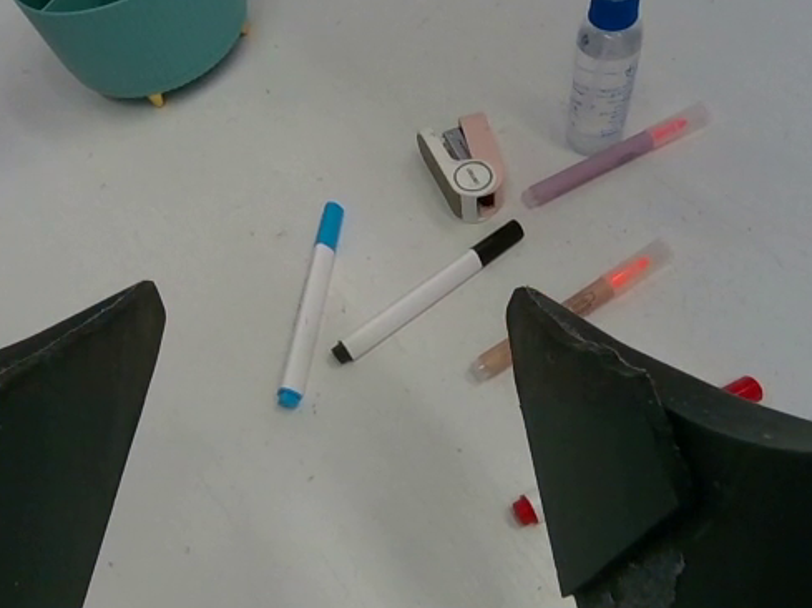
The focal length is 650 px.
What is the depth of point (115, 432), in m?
0.123
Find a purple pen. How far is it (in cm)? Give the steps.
Location: (694, 117)
Edges: (524, 202), (707, 111)
Apparent span = √((707 - 524)² + (202 - 111)²) = 204 px
Actual span ≈ 12.2 cm
Distance = focal length · actual span / apparent span = 650 · 12.2 / 204 = 38.9 cm
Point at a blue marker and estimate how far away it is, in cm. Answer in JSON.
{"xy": [306, 328], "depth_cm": 34.8}
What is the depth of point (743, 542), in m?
0.061
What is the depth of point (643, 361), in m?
0.100
